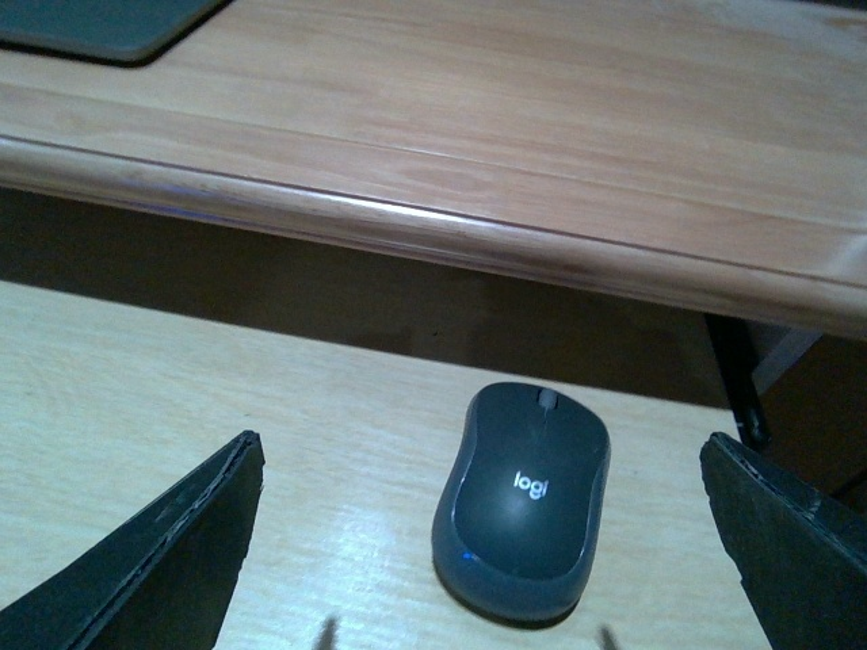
Prompt: What's your best estimate of how long the mouse is? Roughly is fine. Reply in plain English.
Response: The overall length of the mouse works out to 0.08 m.

Prompt: How much distance separates the camera from the mouse? Roughly is fine. Reply in plain English.
Response: The z-distance from the camera to the mouse is 0.18 m.

Prompt: Could a parallel gripper set to 0.09 m close around the mouse? Answer yes or no.
Response: Yes.

